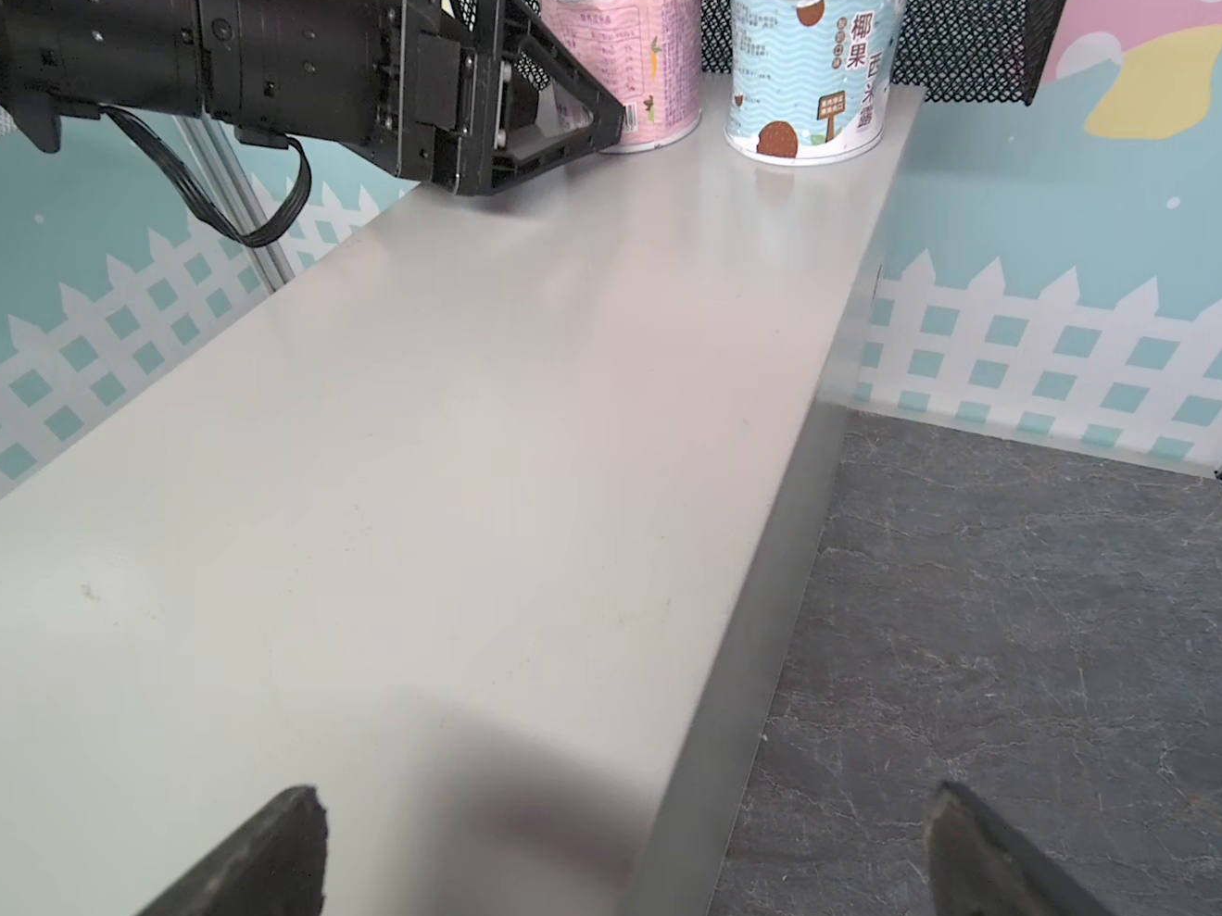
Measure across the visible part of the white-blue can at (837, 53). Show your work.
True span ≈ 6.5 cm
Edge pixels: (733, 53), (894, 54)
Span in the image = √((894 − 733)² + (54 − 53)²) = 161 px
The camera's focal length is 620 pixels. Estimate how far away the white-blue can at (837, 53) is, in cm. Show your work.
Depth = focal length × true span / span in the image = 620 × 6.5 / 161 = 25.0 cm
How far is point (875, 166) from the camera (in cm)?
27.3
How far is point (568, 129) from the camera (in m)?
0.290
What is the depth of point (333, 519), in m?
0.169
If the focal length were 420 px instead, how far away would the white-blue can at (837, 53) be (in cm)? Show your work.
Depth = focal length × true span / span in the image = 420 × 6.5 / 161 = 17.0 cm
